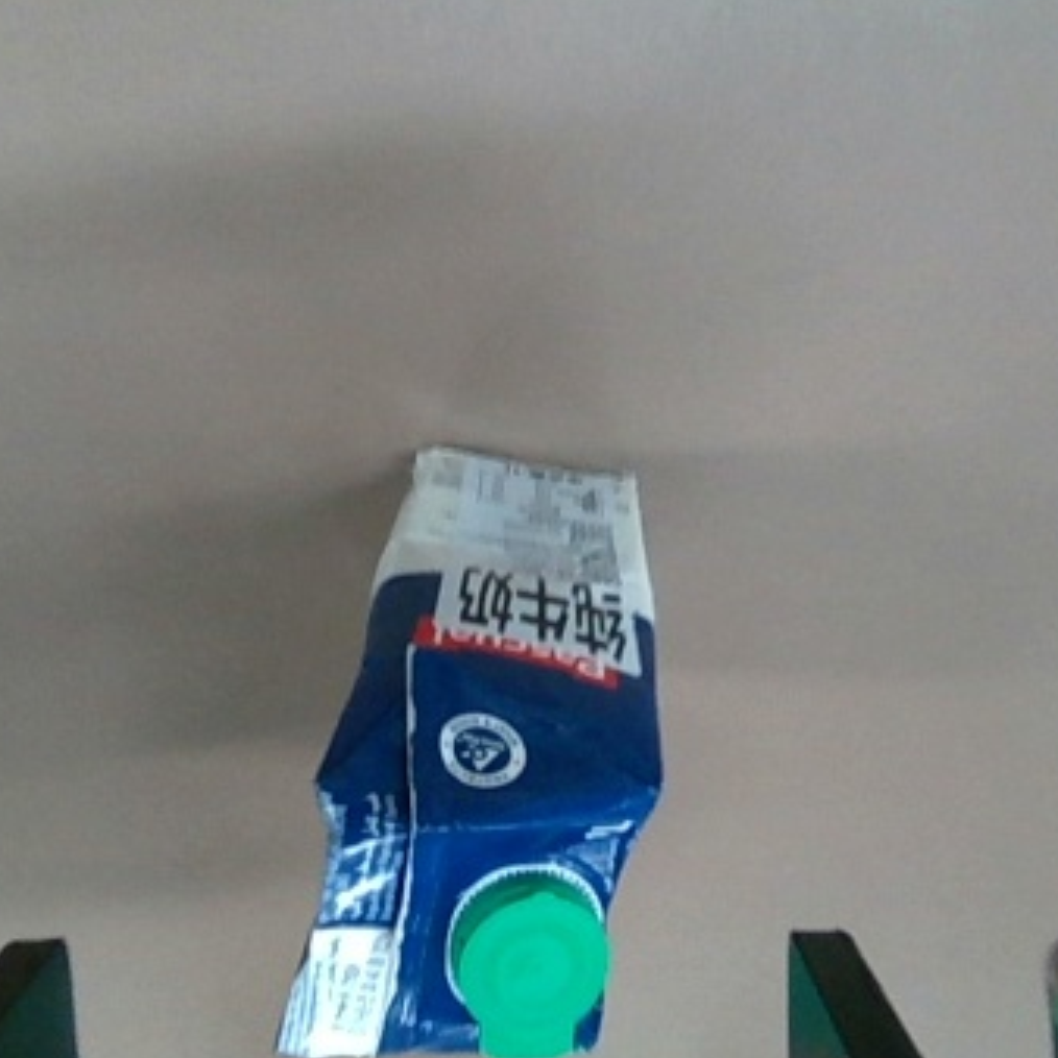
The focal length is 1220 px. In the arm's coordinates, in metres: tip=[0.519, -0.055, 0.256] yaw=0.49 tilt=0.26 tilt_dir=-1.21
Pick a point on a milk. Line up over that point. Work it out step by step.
Milk: at (489, 759)
Going straight down, the gripper lands at: (495, 407)
Offset right in the image ≈ 0.005 m
Offset up in the image ≈ -0.018 m
Image right, in the arm's axes = (cos(yaw), sin(yaw)) = (cos(0.49), sin(0.49)) = (0.882, 0.471)
Image up, in the arm's axes = (-sin(yaw), cos(yaw)) = (-0.471, 0.882)
Move = offset right × image right + offset up × image up = 0.005 × (0.882, 0.471) + (-0.018) × (-0.471, 0.882) = (0.013, -0.014) m
Target = tip + move = (0.519, -0.055) + (0.013, -0.014) = (0.532, -0.069) m
Distance to move = √(0.013² + (-0.014)²) = 0.019 m
Lined up before moving (within 0.02 m)? 0.019 < 0.02, so yes
